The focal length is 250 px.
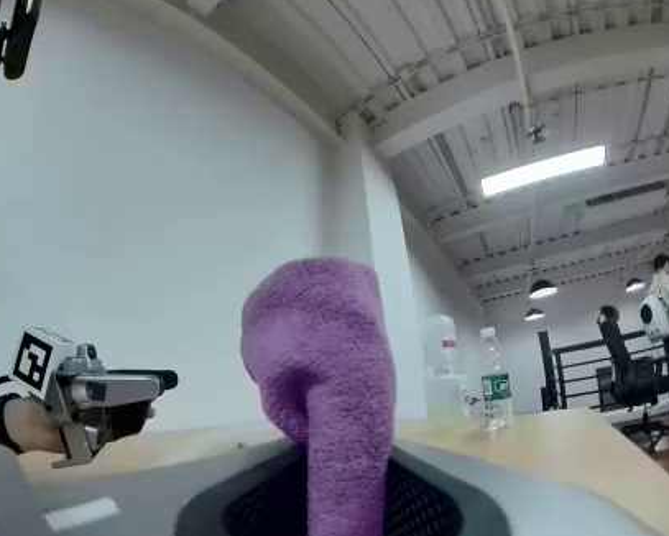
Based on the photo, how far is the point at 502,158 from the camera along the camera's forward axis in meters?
2.46

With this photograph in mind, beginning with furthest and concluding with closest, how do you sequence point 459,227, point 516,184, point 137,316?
point 459,227 → point 516,184 → point 137,316

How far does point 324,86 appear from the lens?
191.5 cm

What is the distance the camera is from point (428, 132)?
1883 mm

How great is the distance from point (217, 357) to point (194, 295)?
9.42 inches

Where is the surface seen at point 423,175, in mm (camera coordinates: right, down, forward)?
(1036, -1135, 2853)

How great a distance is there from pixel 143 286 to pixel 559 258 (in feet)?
19.42

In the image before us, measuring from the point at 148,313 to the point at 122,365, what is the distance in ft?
0.60

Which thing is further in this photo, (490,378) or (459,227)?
(459,227)

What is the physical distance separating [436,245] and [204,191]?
349.0cm

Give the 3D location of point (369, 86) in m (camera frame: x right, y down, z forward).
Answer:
(0.262, -1.528, 1.901)

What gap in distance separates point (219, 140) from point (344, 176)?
2.979 ft

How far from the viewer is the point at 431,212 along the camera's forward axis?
346.6 centimetres

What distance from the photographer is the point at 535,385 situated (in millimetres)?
3857

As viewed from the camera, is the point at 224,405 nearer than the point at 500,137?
Yes

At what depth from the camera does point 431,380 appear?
156.1cm

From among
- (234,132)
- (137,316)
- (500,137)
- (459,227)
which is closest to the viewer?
(137,316)

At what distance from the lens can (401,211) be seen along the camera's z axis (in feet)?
9.25

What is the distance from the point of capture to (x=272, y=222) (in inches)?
49.04

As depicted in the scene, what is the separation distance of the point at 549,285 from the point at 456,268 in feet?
5.73

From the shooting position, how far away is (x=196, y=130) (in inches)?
41.26

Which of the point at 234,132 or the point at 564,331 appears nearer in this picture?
the point at 234,132

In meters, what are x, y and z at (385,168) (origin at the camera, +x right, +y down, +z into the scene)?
(0.433, -0.879, 2.134)
